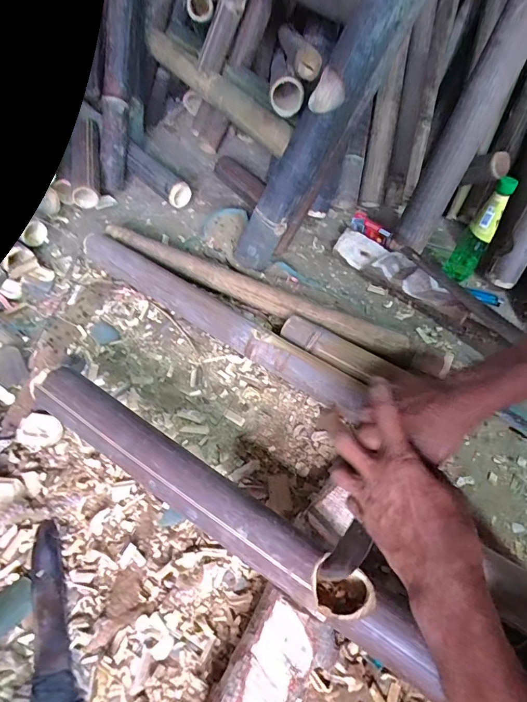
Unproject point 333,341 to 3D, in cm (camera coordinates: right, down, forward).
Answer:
(11.4, -1.5, 64.6)

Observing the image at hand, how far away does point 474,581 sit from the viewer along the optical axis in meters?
0.28

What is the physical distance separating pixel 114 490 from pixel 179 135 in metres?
1.00

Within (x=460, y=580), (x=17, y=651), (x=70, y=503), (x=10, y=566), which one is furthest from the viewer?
(x=70, y=503)

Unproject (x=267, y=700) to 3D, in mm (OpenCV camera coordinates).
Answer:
(4, 325, 372)

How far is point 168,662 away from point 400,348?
20.25 inches

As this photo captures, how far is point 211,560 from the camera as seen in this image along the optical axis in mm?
483

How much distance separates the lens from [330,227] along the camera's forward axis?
940 millimetres

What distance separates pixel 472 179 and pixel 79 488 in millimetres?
985

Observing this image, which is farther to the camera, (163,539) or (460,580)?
(163,539)

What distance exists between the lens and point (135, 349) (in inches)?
26.50

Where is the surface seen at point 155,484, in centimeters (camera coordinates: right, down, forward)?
(-12.0, 14.9, 44.7)

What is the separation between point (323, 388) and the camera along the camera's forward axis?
1.957 feet

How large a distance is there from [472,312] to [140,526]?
0.66m

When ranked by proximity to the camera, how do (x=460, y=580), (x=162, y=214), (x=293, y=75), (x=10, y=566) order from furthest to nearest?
(x=162, y=214)
(x=293, y=75)
(x=10, y=566)
(x=460, y=580)

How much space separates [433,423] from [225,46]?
0.86 metres

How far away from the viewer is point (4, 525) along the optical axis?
48.1cm

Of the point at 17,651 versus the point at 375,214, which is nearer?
the point at 17,651

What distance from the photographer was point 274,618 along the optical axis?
0.41 meters

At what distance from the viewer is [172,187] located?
87.9 cm

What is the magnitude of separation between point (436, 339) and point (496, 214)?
0.806ft

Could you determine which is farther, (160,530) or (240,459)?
(240,459)

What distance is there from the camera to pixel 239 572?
0.48 metres
